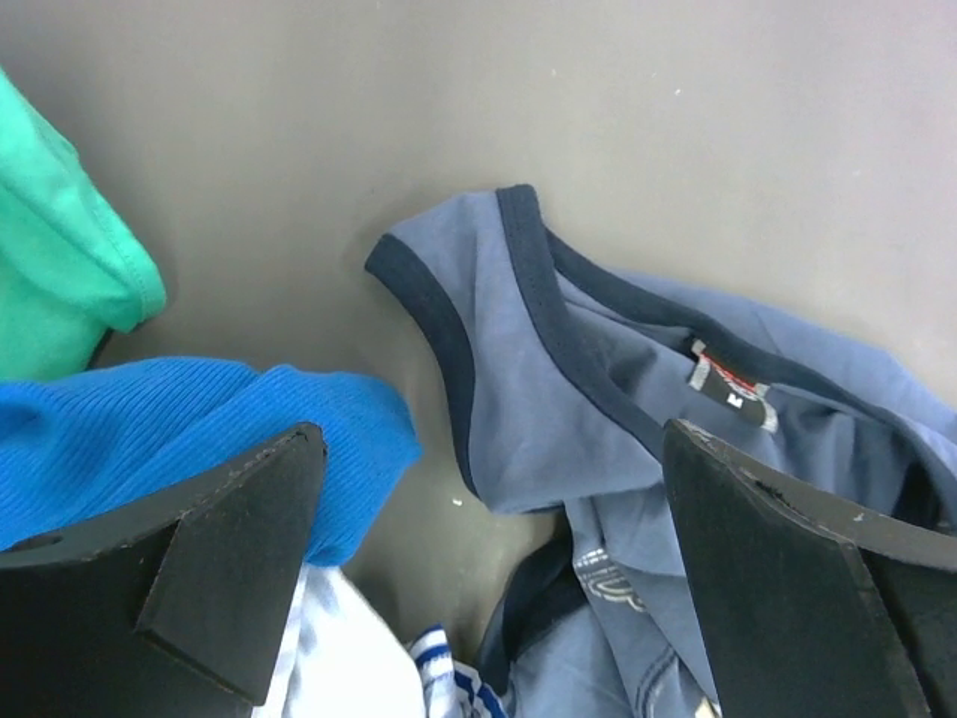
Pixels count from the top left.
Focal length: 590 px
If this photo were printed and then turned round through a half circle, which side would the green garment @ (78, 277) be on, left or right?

right

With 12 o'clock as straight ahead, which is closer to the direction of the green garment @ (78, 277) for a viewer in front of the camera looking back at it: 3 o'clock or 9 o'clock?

3 o'clock

